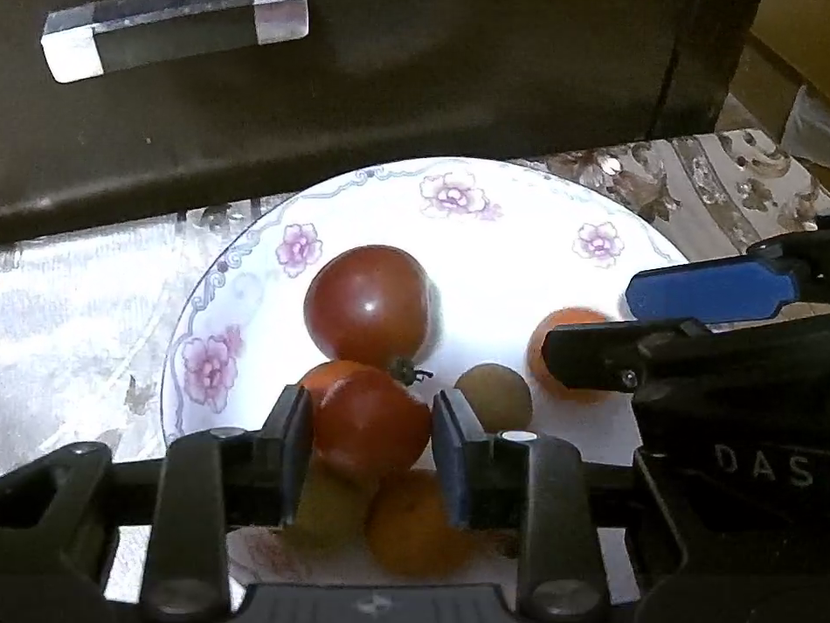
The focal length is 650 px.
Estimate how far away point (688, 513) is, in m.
0.073
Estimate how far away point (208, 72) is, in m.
0.231
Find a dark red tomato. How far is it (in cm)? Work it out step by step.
Location: (369, 301)
Endpoints: (304, 306), (429, 306)
Size in pixels = 429 - 304 = 125 px
True size ~ 3.8 cm
Distance = focal length * true size / size in pixels = 650 * 3.8 / 125 = 19.8 cm
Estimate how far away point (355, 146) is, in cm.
27.5
